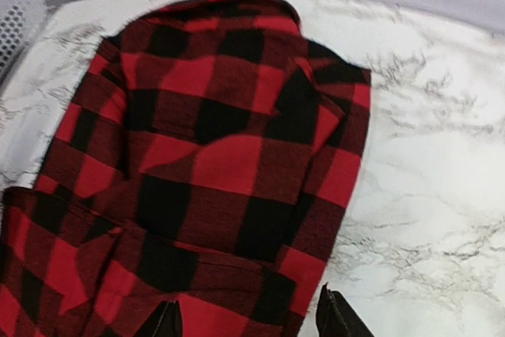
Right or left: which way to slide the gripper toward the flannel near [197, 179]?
left
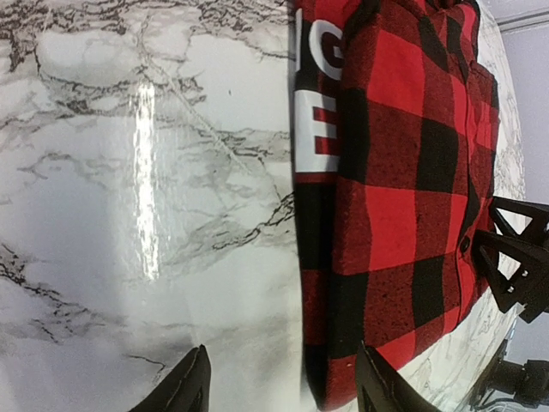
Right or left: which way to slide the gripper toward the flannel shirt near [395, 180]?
right
